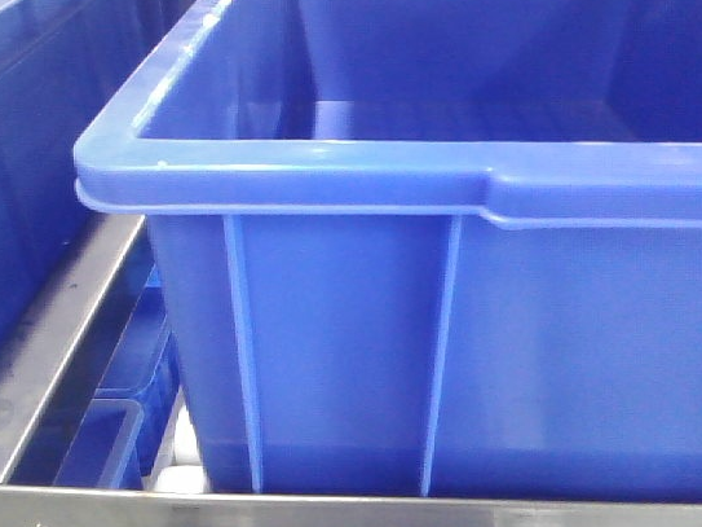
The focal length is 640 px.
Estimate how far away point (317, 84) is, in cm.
63.9
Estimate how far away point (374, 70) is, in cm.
63.0
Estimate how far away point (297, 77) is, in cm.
63.6
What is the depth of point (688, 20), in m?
0.48
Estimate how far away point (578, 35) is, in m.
0.61
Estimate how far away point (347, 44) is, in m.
0.62
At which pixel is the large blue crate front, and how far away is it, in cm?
(507, 140), 57.5 cm
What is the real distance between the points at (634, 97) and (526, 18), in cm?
12.4
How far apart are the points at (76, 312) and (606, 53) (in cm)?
52.8
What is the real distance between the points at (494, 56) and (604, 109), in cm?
12.2
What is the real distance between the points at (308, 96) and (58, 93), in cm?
28.1
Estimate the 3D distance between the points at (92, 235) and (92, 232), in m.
0.003
